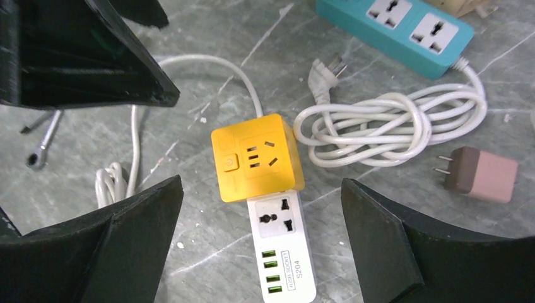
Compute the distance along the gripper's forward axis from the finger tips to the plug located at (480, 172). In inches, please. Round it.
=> 2 inches.
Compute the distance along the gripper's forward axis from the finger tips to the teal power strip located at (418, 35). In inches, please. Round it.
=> 7 inches.
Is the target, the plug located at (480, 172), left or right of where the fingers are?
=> Right.
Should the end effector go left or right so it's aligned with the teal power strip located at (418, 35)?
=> Right.
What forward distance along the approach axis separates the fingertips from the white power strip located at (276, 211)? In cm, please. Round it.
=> 4 centimeters.
